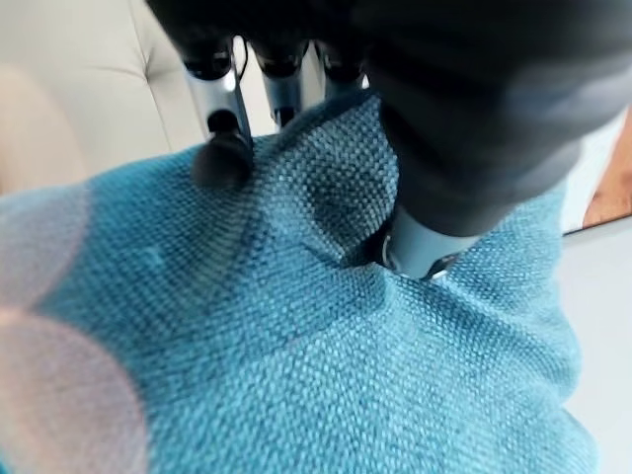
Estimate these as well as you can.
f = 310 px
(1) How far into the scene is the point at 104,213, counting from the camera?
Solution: Roughly 10.0 cm from the viewpoint.
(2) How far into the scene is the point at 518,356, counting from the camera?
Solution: Roughly 11.2 cm from the viewpoint.
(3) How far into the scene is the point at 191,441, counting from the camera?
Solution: Roughly 8.0 cm from the viewpoint.
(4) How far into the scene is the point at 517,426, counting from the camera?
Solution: Roughly 10.8 cm from the viewpoint.
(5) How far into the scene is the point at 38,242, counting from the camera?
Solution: Roughly 9.8 cm from the viewpoint.
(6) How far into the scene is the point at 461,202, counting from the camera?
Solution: Roughly 7.1 cm from the viewpoint.
